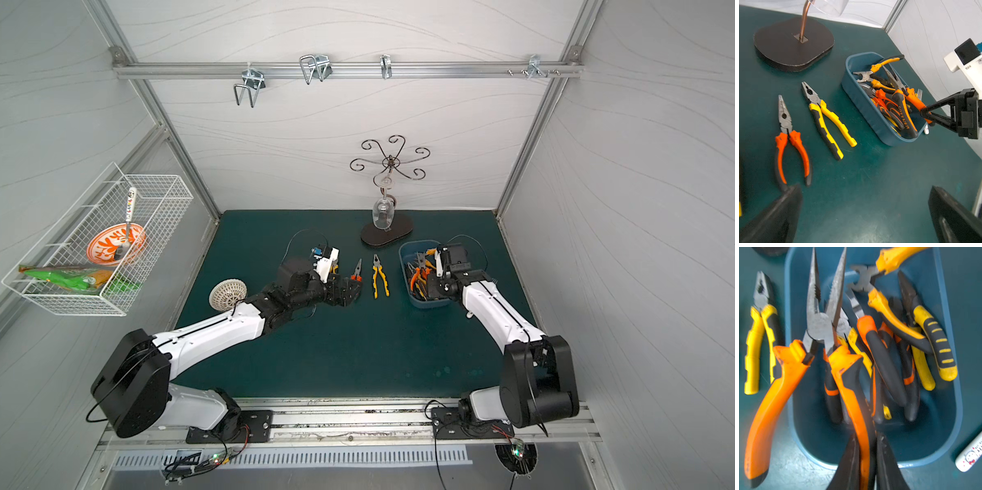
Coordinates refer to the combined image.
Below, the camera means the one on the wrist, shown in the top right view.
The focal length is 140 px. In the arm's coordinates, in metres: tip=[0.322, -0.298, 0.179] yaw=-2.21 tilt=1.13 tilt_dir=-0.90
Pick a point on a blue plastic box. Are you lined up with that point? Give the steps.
Blue plastic box: at (863, 103)
Going straight down, the gripper lands at: (816, 207)
Error right in the picture ≈ 0.060 m
Error up in the picture ≈ 0.193 m
Picture right, in the arm's axes = (cos(yaw), sin(yaw)) = (cos(-2.21), sin(-2.21)) = (-0.597, -0.803)
Picture up, in the arm's axes = (-sin(yaw), cos(yaw)) = (0.803, -0.597)
Move = error right × picture right + error up × picture up = 0.060 × (-0.597, -0.803) + 0.193 × (0.803, -0.597) = (0.119, -0.163) m
Target = tip + move = (0.322, -0.298) + (0.119, -0.163) = (0.441, -0.461) m
Distance to move = √(0.119² + (-0.163)²) = 0.202 m
Lined up (within 0.02 m)? 0.202 ≥ 0.02, so no
